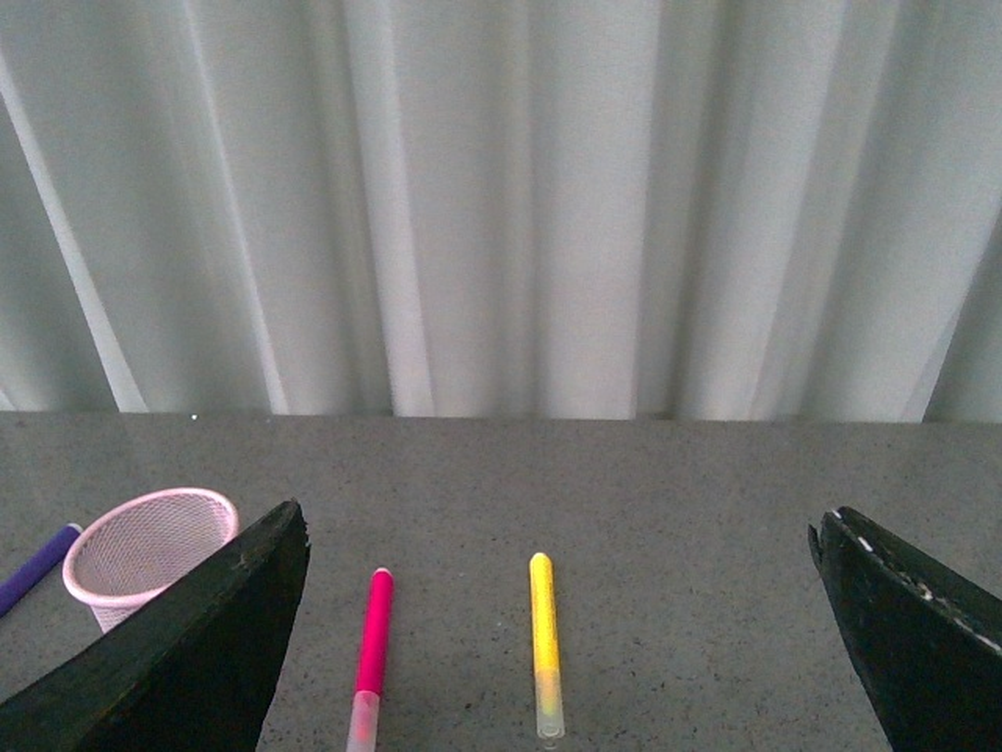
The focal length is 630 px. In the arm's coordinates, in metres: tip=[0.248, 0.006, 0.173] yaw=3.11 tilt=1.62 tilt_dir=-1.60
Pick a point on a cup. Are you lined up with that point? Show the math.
Cup: pixel (144, 549)
Where the gripper would land if it went straight down: below the image
Gap right in the image ≈ -0.220 m
Gap up in the image ≈ 0.195 m
Image right, in the arm's axes = (cos(yaw), sin(yaw)) = (cos(3.11), sin(3.11)) = (-1.000, 0.032)
Image up, in the arm's axes = (-sin(yaw), cos(yaw)) = (-0.032, -1.000)
Move = gap right × image right + gap up × image up = -0.220 × (-1.000, 0.032) + 0.195 × (-0.032, -1.000) = (0.214, -0.202) m
New position = tip + move = (0.248, 0.006) + (0.214, -0.202) = (0.462, -0.196) m
Distance to move = √(0.214² + (-0.202)²) = 0.294 m
Lined up (within 0.02 m)? 0.294 ≥ 0.02, so no
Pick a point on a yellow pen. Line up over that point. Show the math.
Yellow pen: pixel (544, 638)
Where the gripper would land if it went straight down: below the image
Gap right in the image ≈ 0.012 m
Gap up in the image ≈ 0.202 m
Image right, in the arm's axes = (cos(yaw), sin(yaw)) = (cos(3.11), sin(3.11)) = (-1.000, 0.032)
Image up, in the arm's axes = (-sin(yaw), cos(yaw)) = (-0.032, -1.000)
Move = gap right × image right + gap up × image up = 0.012 × (-1.000, 0.032) + 0.202 × (-0.032, -1.000) = (-0.018, -0.202) m
New position = tip + move = (0.248, 0.006) + (-0.018, -0.202) = (0.230, -0.196) m
Distance to move = √((-0.018)² + (-0.202)²) = 0.203 m
Lined up before the move (within 0.02 m)? 0.203 ≥ 0.02, so no
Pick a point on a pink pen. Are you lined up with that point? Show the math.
Pink pen: pixel (371, 644)
Where the gripper would land if it went straight down: below the image
Gap right in the image ≈ -0.099 m
Gap up in the image ≈ 0.200 m
Image right, in the arm's axes = (cos(yaw), sin(yaw)) = (cos(3.11), sin(3.11)) = (-1.000, 0.032)
Image up, in the arm's axes = (-sin(yaw), cos(yaw)) = (-0.032, -1.000)
Move = gap right × image right + gap up × image up = -0.099 × (-1.000, 0.032) + 0.200 × (-0.032, -1.000) = (0.093, -0.203) m
New position = tip + move = (0.248, 0.006) + (0.093, -0.203) = (0.341, -0.197) m
Distance to move = √(0.093² + (-0.203)²) = 0.223 m
Lined up (within 0.02 m)? 0.223 ≥ 0.02, so no
